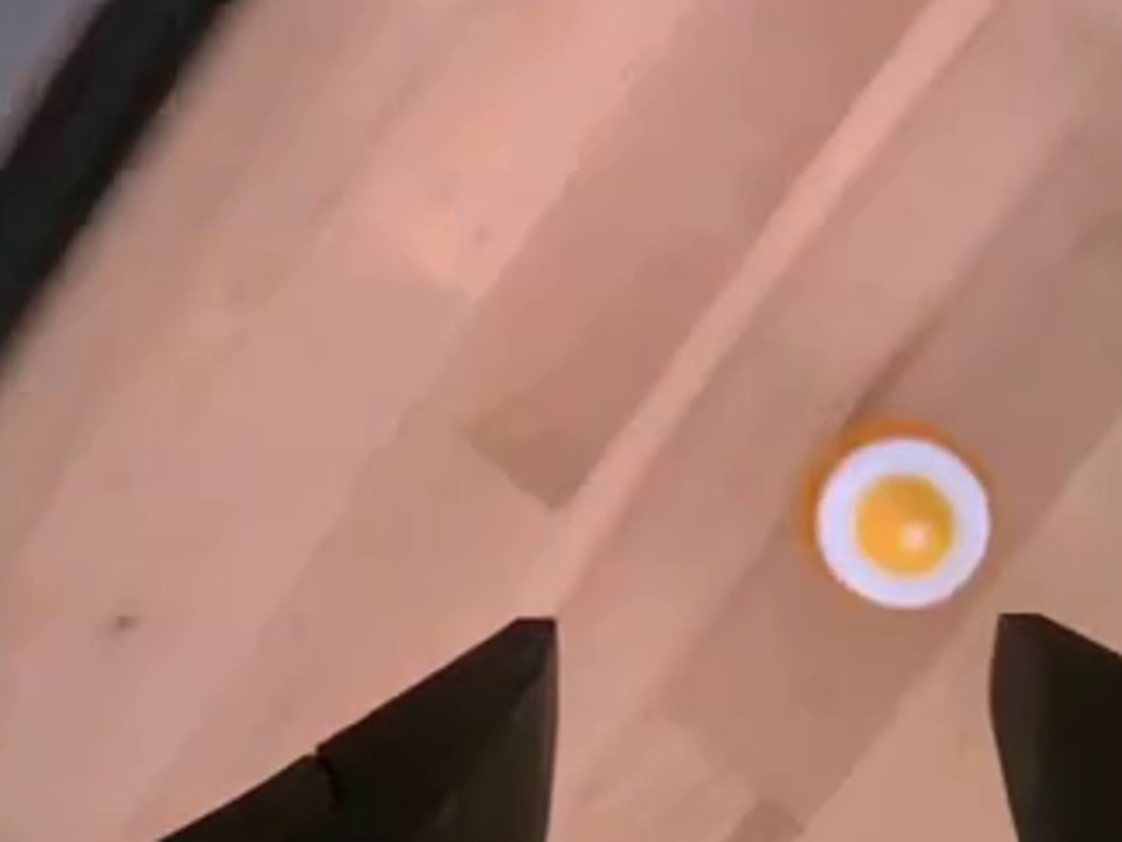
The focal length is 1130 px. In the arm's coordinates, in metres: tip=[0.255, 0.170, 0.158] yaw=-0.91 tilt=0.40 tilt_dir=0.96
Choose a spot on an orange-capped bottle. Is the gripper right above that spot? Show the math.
Orange-capped bottle: at (902, 518)
Spot straight below the gripper: (817, 575)
Gap right in the picture ≈ 0.020 m
Gap up in the picture ≈ 0.014 m
Picture right, in the arm's axes = (cos(yaw), sin(yaw)) = (cos(-0.91), sin(-0.91)) = (0.614, -0.790)
Picture up, in the arm's axes = (-sin(yaw), cos(yaw)) = (0.790, 0.614)
Move = gap right × picture right + gap up × picture up = 0.020 × (0.614, -0.790) + 0.014 × (0.790, 0.614) = (0.023, -0.007) m
New position = tip + move = (0.255, 0.170) + (0.023, -0.007) = (0.278, 0.163) m
Length of the move = √(0.023² + (-0.007)²) = 0.024 m
Lined up (within 0.02 m)? 0.024 ≥ 0.02, so no
